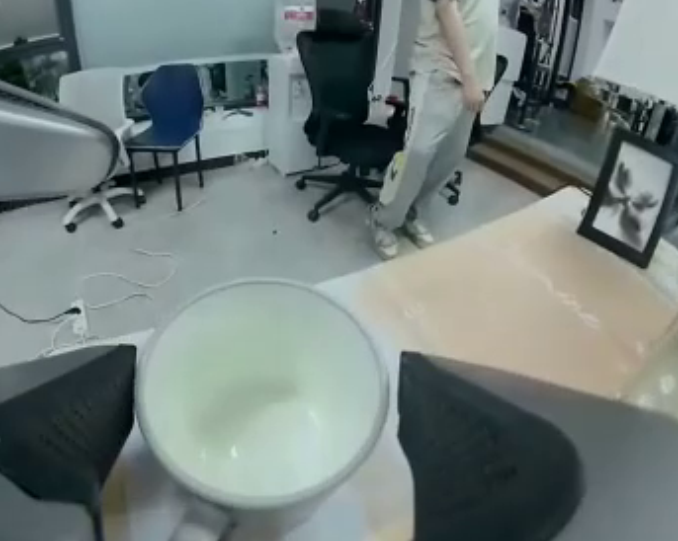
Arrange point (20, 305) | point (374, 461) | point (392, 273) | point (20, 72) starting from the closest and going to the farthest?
point (374, 461)
point (392, 273)
point (20, 305)
point (20, 72)

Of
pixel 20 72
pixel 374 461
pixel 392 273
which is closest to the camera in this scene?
pixel 374 461

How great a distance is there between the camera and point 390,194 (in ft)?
4.49

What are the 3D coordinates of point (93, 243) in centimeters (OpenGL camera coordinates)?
(-127.7, 9.0, -124.2)

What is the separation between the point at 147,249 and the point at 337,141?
3.780 ft

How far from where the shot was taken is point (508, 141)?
2.76 metres

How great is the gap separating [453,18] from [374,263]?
1.11m

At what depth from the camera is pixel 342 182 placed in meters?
1.77

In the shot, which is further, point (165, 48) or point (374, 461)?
point (165, 48)

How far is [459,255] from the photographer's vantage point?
0.31 m

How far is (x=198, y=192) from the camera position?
67.97 inches

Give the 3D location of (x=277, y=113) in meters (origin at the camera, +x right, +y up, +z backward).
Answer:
(-0.389, 1.068, -1.820)

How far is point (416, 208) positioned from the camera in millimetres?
1617

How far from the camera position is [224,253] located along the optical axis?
1.39 metres

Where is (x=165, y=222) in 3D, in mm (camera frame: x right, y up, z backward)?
(-971, 248, -1475)

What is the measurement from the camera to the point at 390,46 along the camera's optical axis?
7.483 feet

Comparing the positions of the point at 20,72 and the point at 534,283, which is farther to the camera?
the point at 20,72

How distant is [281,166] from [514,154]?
2.27 meters

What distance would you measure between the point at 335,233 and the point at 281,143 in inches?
32.35

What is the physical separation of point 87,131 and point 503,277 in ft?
1.10

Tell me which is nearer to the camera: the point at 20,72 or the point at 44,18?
the point at 44,18

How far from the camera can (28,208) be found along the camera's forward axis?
130.1 cm

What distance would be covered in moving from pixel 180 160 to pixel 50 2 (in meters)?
1.50
